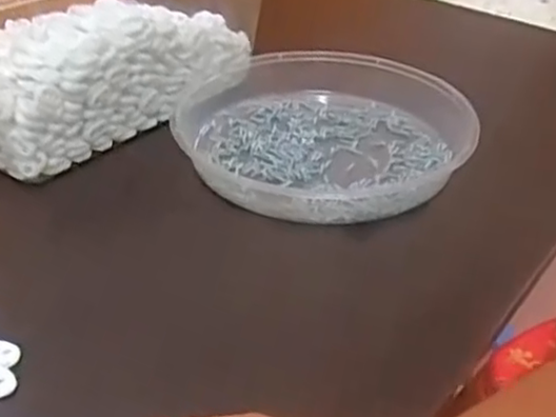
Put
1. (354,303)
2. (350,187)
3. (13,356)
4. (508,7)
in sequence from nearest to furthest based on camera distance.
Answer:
(13,356)
(354,303)
(350,187)
(508,7)

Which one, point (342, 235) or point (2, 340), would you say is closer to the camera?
point (2, 340)

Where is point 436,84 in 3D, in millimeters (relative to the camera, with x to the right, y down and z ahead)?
(137, -107, 607)

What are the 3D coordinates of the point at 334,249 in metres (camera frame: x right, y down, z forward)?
(0.039, 0.028, 0.480)

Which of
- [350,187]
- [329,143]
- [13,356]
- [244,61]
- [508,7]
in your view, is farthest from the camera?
[508,7]

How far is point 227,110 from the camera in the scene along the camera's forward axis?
62.8 centimetres

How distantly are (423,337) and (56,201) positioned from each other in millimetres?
278

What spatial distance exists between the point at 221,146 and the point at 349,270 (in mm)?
163

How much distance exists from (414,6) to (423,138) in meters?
0.396

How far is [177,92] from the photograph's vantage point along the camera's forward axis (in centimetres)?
59.9

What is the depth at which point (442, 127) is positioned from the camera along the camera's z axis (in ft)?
1.939

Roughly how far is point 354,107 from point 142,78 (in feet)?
0.627

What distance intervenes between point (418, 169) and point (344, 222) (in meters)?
0.090

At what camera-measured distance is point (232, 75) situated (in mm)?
647

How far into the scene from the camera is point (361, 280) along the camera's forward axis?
47.8 cm

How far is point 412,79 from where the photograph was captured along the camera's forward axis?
622 mm

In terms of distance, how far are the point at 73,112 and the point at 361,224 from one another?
225mm

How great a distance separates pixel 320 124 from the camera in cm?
60.5

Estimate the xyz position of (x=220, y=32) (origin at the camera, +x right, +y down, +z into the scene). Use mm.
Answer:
(-51, -158, 628)

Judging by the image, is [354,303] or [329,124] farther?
[329,124]

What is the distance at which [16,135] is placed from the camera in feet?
1.631

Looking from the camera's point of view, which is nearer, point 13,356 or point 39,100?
point 13,356

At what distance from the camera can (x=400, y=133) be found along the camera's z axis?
23.42 inches
